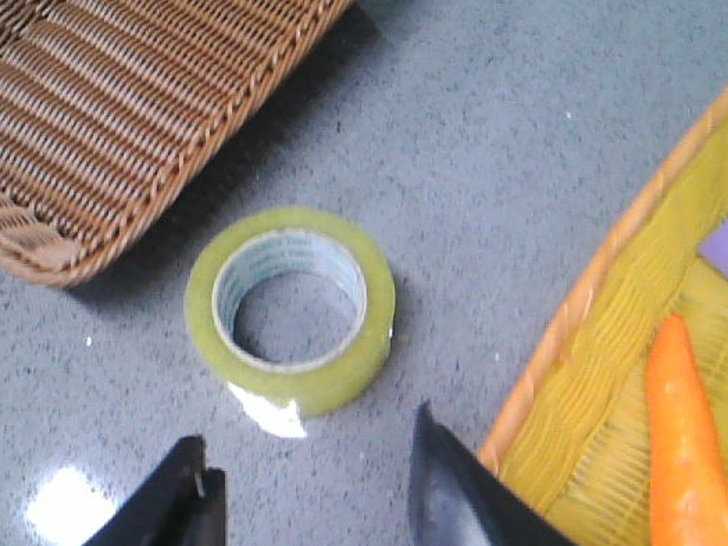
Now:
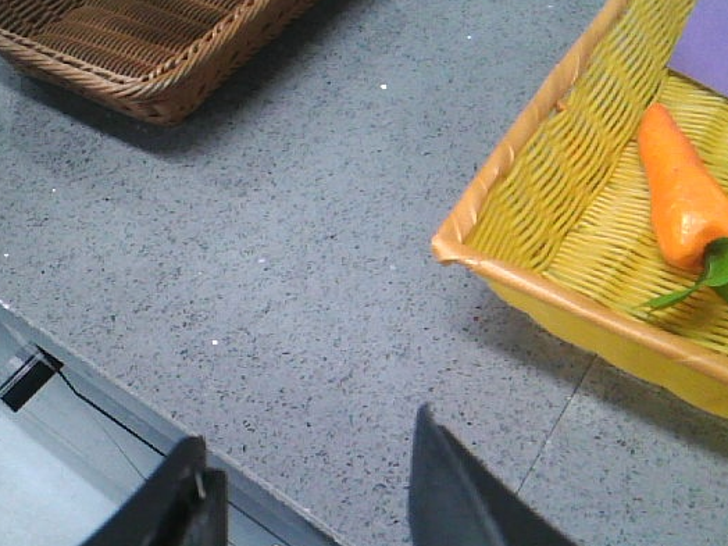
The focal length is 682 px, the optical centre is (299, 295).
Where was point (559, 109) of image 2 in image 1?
[560, 364]
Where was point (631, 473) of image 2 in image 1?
out of view
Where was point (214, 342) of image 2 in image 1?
out of view
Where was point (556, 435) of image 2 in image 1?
out of view
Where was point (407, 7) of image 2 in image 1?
[397, 97]
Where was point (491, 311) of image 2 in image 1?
out of view
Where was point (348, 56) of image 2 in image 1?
[321, 171]
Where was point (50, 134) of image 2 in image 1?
out of view
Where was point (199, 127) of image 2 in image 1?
[141, 267]
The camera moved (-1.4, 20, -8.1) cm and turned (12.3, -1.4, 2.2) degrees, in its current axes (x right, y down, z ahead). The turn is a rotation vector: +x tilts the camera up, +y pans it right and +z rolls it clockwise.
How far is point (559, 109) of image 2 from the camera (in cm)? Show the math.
Same point in image 1: (560, 364)
Lens distortion: small
Without the rotation = (560, 364) rotated by (-12.3, 1.4, -2.2) degrees = (597, 508)
Parallax in y = 508 - 109 = 399 px
Pixels from centre = 508 - 295 = 213 px
Depth = (focal length * move down - pixels from centre * move ahead) / parallax = (682 * 20 - 213 * (-8.1)) / 399 = (13640 - (-1725.3)) / 399 = 15365.3 / 399 = 38.5 cm
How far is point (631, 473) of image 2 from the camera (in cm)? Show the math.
Same point in image 1: out of view, so can't triangulate
Depth ~ 31.9 cm
